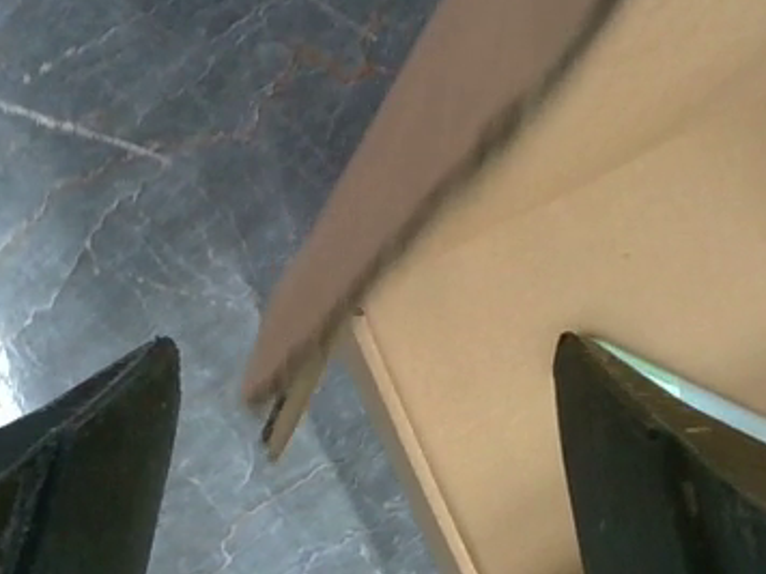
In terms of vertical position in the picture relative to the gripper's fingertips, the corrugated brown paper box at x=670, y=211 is further up.
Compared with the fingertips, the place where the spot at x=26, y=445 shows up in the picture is lower.
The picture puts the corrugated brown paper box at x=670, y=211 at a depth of 36.2 cm.
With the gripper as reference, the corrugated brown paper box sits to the right.
